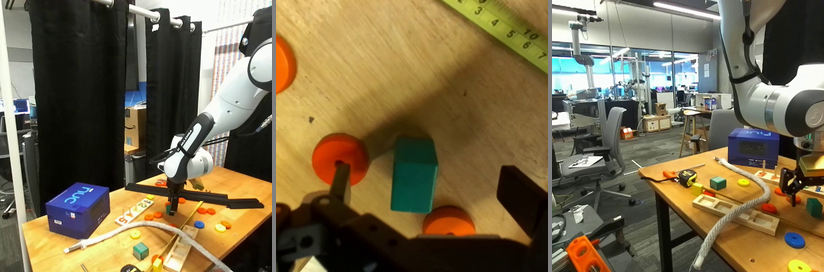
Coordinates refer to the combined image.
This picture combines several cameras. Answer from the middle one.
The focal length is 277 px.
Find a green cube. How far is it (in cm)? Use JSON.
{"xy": [413, 185], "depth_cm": 15.0}
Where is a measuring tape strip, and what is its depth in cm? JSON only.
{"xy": [531, 45], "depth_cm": 13.5}
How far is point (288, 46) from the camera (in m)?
0.154
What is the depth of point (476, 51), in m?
0.147
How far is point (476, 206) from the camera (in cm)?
19.1
